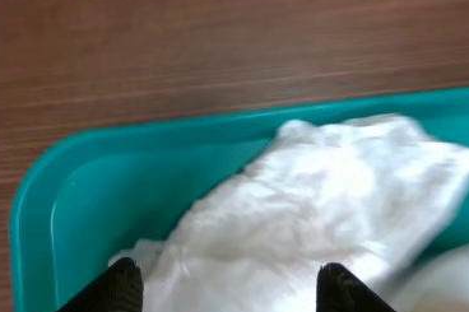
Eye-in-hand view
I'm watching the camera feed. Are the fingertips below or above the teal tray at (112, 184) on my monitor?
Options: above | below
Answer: below
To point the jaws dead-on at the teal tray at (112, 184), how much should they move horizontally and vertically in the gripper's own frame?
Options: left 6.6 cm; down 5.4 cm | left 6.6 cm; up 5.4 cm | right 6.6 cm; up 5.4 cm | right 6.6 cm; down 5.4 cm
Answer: left 6.6 cm; down 5.4 cm
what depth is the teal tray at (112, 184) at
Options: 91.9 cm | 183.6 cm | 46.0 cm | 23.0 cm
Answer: 23.0 cm
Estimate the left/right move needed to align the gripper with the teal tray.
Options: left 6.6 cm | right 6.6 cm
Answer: left 6.6 cm
